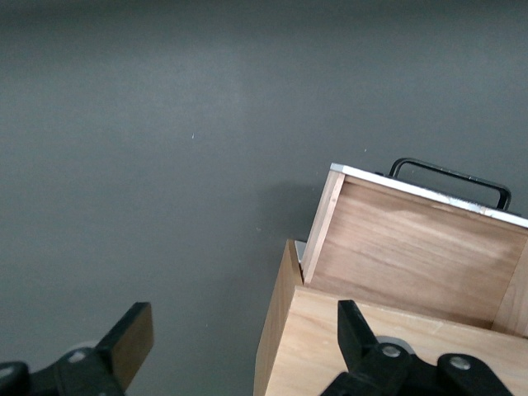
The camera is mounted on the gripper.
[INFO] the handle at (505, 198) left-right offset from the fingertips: Right 33.4 centimeters
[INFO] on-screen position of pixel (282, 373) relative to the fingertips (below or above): Below
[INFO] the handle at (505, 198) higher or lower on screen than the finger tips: Higher
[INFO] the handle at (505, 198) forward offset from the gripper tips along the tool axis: 27.2 centimeters
